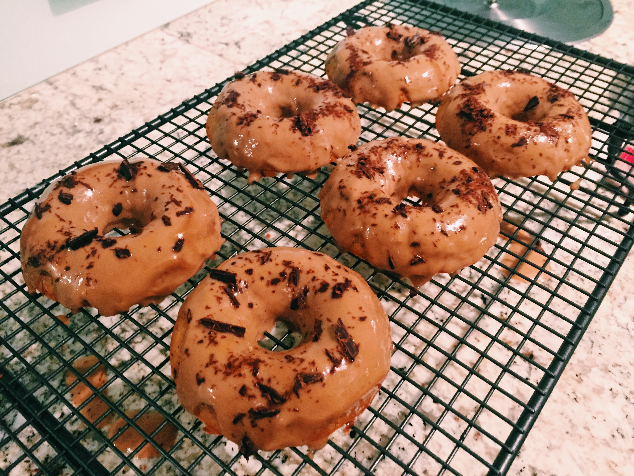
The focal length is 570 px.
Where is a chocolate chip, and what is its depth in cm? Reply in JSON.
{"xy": [222, 327], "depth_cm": 21.7}
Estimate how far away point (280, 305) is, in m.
0.238
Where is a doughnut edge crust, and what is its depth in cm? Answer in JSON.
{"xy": [282, 377], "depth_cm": 20.6}
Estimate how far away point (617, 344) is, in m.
0.265
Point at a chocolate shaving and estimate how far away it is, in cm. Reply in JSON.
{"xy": [345, 341], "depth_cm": 21.3}
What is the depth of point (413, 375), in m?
0.254
